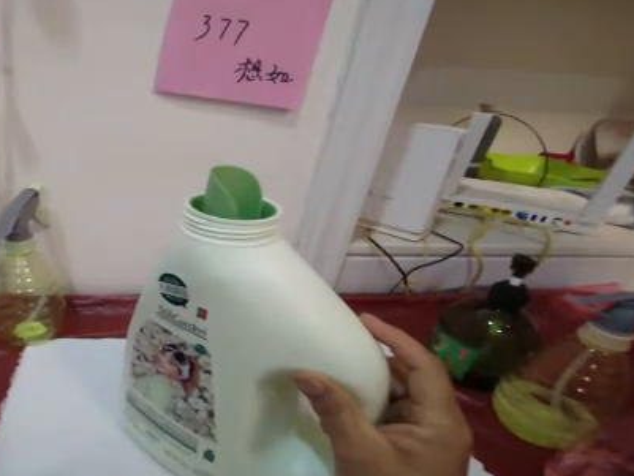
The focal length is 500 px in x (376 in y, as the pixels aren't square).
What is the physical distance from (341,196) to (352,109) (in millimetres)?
123

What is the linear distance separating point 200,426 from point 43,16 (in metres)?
0.430

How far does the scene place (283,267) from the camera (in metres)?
0.286

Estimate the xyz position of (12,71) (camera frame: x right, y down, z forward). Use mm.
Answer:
(-259, -193, 368)

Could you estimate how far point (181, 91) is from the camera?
1.416 feet

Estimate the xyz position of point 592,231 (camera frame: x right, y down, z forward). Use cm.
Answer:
(35.7, -1.6, 82.7)

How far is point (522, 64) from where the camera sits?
3.621ft

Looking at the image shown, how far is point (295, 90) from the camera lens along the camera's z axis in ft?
1.545

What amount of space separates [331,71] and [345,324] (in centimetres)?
32.0

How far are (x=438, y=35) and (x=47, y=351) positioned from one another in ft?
3.487

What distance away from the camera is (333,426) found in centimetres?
28.1

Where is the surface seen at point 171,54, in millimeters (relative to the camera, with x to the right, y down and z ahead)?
(-124, -214, 409)

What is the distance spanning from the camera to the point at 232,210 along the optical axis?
0.892 ft

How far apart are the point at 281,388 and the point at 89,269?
0.306m

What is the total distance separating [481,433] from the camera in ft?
1.648

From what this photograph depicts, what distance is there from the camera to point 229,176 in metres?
0.280

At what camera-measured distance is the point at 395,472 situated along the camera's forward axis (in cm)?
27.0
